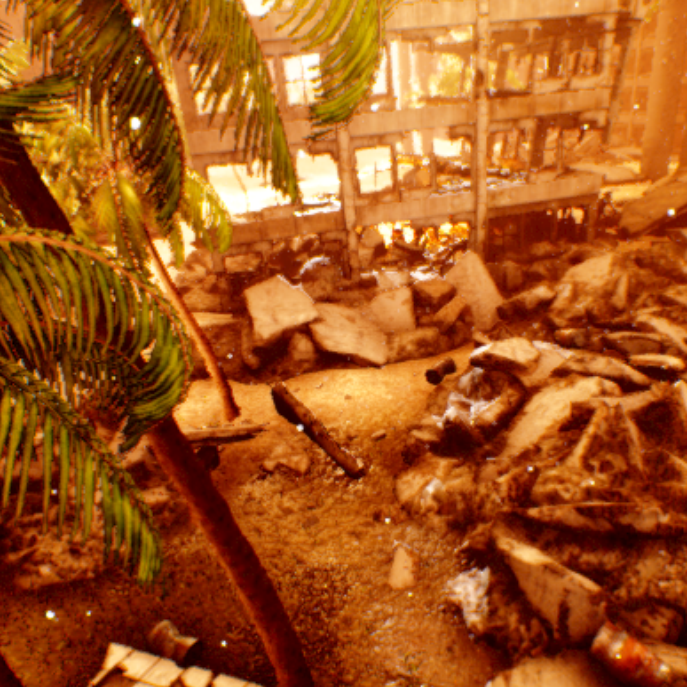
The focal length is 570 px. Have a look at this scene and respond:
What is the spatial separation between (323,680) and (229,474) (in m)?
6.22

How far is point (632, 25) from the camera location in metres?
20.6

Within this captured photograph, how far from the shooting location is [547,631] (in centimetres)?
823

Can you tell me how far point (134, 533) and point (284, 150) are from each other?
4.94 metres

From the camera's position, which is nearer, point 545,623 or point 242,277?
point 545,623

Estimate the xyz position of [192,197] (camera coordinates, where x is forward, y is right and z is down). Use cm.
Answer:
(1326, -344, -331)

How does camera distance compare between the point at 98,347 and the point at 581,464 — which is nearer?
the point at 98,347

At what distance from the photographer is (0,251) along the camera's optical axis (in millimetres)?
2772

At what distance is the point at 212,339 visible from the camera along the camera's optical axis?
19.6 metres

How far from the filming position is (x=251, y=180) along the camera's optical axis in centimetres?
7610

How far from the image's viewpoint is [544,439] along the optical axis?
11.9 meters

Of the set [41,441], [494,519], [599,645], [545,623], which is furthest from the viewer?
[41,441]

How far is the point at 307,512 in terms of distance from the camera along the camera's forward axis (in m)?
12.4

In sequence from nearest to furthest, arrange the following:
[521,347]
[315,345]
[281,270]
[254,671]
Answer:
[254,671] < [521,347] < [315,345] < [281,270]

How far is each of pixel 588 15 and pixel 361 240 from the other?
1208 cm

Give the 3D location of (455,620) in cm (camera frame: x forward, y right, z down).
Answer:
(922, 187, 462)

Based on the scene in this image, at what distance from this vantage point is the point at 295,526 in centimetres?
1194

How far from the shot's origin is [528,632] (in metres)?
8.40

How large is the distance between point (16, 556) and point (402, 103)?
75266mm

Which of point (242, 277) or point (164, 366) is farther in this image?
point (242, 277)

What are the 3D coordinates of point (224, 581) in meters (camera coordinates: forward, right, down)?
(10.97, -2.32, 4.67)

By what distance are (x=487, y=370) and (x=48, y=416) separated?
12.9 meters

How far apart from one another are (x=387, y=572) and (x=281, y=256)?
17.2 m
